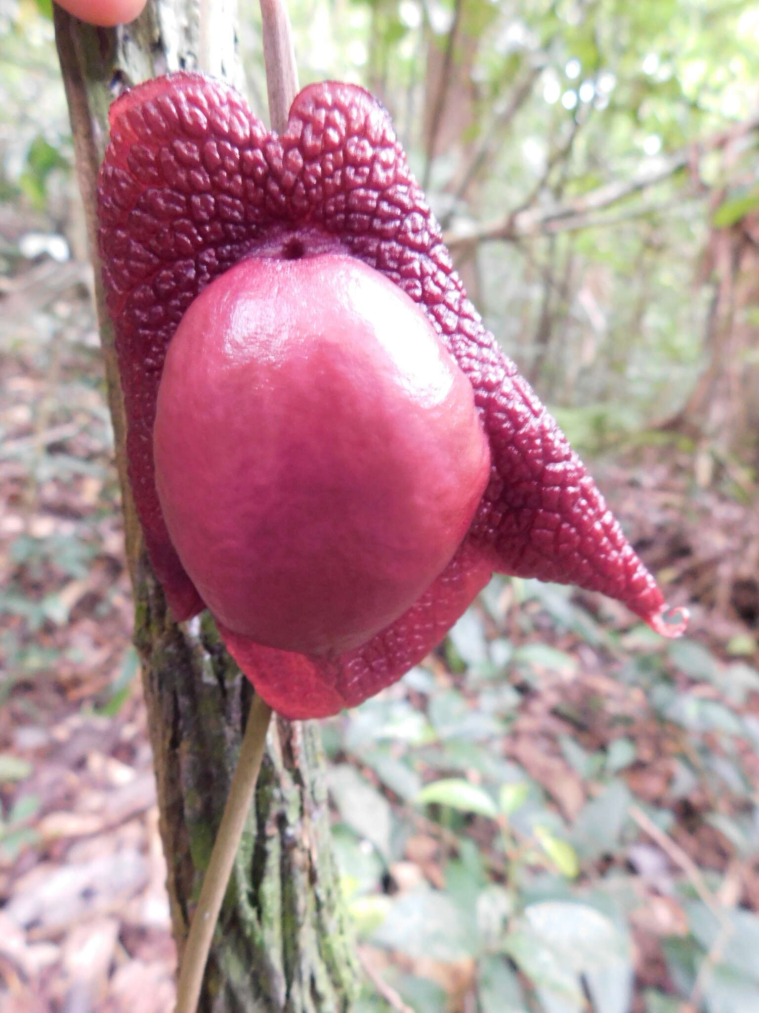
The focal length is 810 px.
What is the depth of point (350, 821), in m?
0.54
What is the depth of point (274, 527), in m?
0.22
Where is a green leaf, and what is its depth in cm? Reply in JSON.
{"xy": [576, 934], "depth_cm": 49.7}
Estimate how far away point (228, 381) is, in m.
0.22
